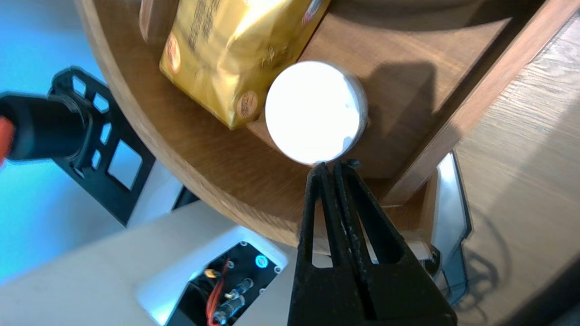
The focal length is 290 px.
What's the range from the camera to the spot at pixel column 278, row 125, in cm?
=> 23.9 cm, roughly.
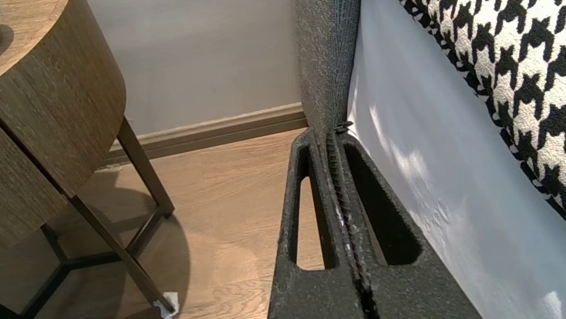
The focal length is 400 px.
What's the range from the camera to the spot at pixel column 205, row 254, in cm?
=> 88.5 cm, roughly.
